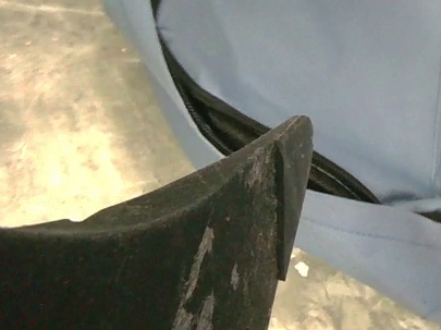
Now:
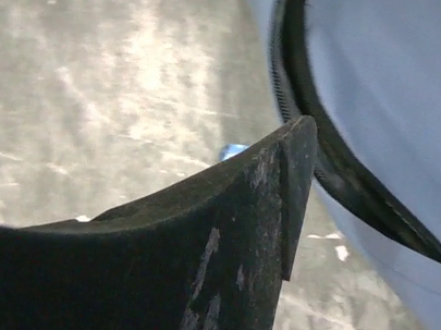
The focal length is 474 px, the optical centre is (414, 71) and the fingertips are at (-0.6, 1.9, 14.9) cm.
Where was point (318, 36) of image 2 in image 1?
[191, 55]
